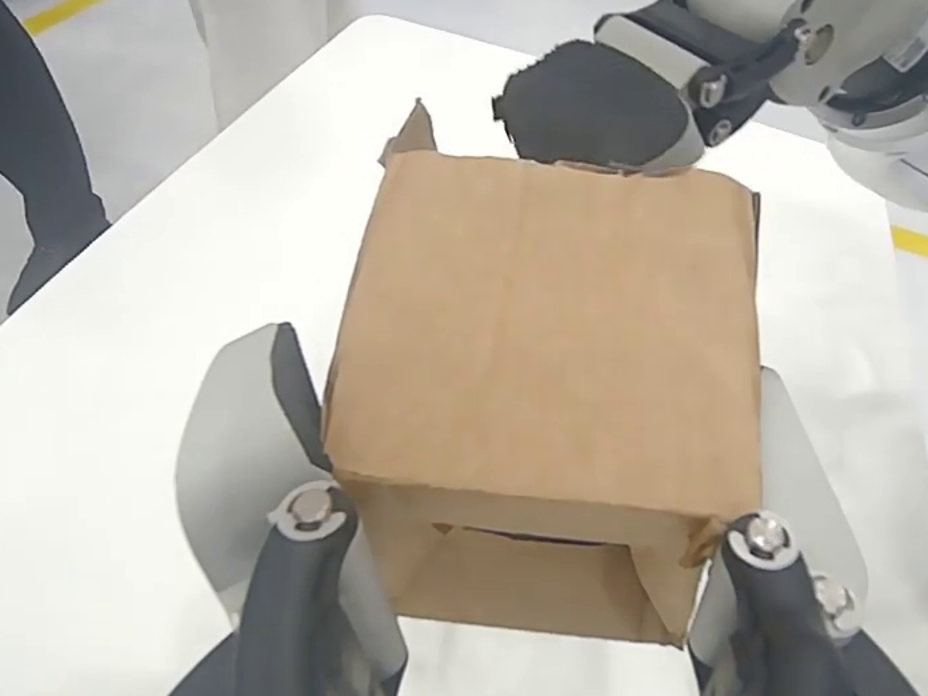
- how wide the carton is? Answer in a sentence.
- From the image, the width of the carton is estimated at 2.8 inches.
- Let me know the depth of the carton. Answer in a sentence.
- In camera coordinates, the carton has a depth of 4.4 inches.
